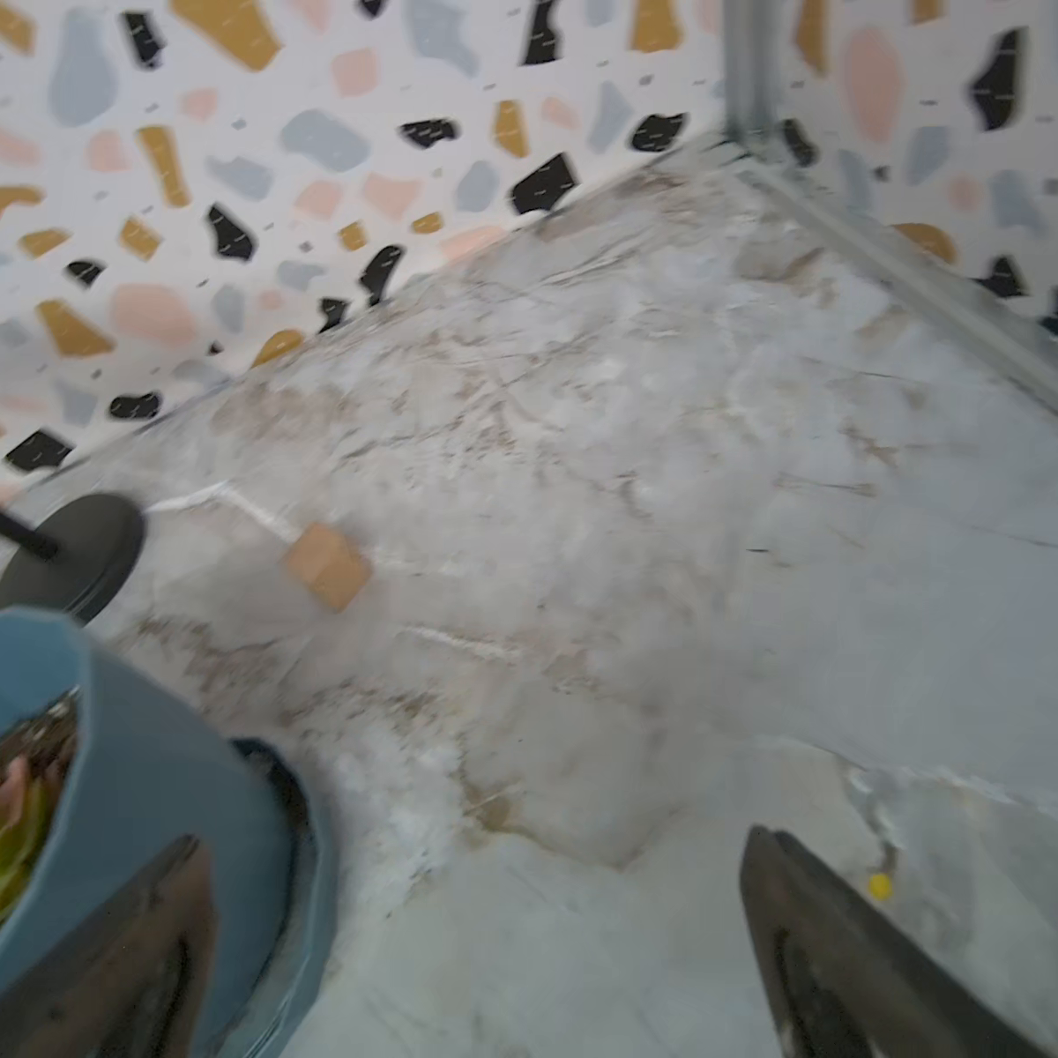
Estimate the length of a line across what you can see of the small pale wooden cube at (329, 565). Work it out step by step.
Actual span ≈ 3.9 cm
Edge pixels: (300, 538), (357, 591)
Span in pixels = √((357 − 300)² + (591 − 538)²) = 78 px
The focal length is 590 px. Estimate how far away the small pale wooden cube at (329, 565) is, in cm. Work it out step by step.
Distance = focal length × actual span / span in pixels = 590 × 3.9 / 78 = 29.5 cm
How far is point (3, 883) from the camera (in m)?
0.184
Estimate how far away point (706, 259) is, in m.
0.375
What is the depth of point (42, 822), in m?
0.195
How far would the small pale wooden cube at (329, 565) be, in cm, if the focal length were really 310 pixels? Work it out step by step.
Distance = focal length × actual span / span in pixels = 310 × 3.9 / 78 = 15.5 cm
